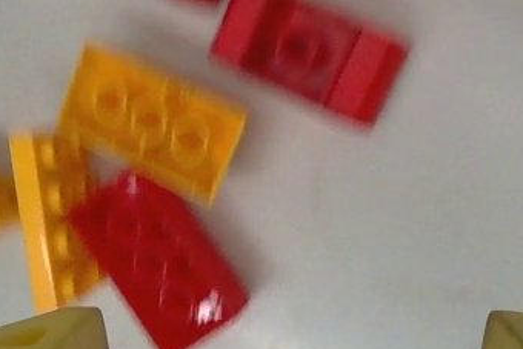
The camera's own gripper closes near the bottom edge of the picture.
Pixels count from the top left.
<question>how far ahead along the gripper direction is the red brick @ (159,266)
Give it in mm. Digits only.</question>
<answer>94</answer>
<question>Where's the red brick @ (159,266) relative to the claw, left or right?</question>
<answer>left</answer>
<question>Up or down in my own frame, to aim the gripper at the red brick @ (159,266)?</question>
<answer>down</answer>
